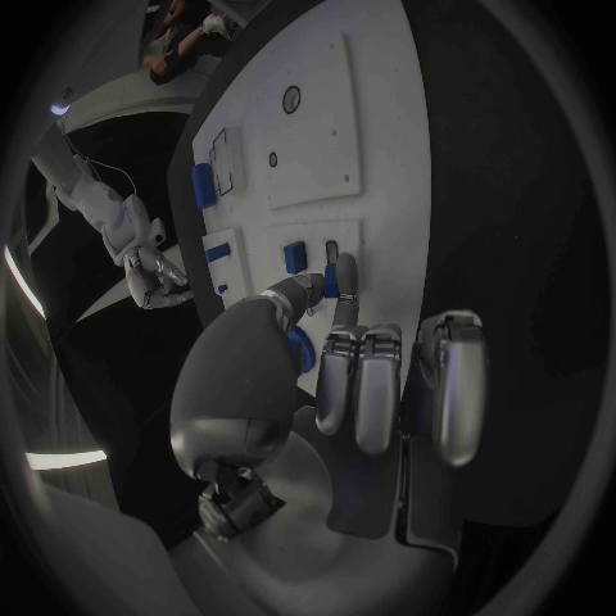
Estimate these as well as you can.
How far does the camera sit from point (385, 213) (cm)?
Approx. 11.3 cm.

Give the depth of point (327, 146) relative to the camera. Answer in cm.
Approx. 11.1 cm.

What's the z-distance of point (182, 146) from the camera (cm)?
Approx. 28.9 cm.

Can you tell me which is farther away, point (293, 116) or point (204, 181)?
Point (204, 181).

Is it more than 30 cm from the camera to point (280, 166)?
No.

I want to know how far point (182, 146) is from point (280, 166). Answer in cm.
Approx. 38.6 cm.

